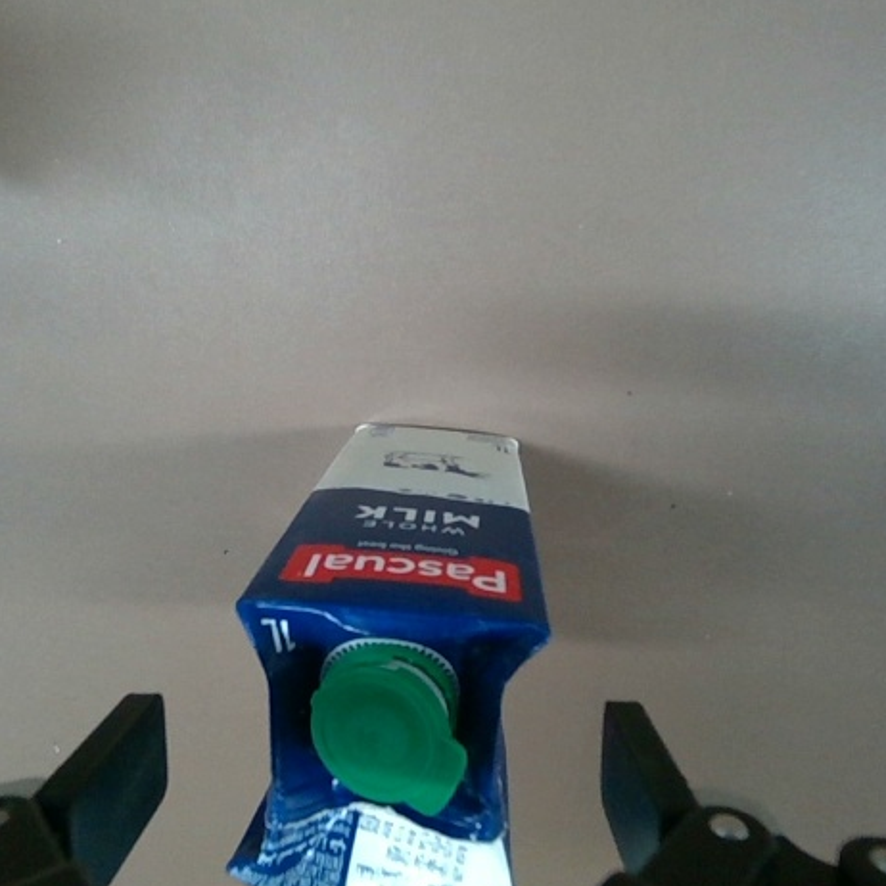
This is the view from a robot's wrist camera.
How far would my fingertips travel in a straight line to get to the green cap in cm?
1.9 centimetres.
